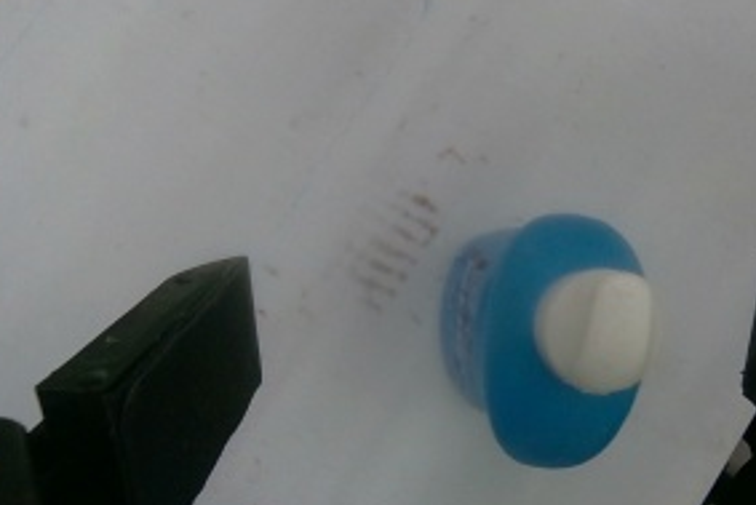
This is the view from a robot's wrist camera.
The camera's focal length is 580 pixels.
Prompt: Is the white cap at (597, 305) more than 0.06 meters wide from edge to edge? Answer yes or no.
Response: no

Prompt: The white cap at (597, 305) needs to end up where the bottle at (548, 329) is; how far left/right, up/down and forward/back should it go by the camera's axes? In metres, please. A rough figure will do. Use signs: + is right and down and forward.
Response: -0.01, +0.01, +0.01

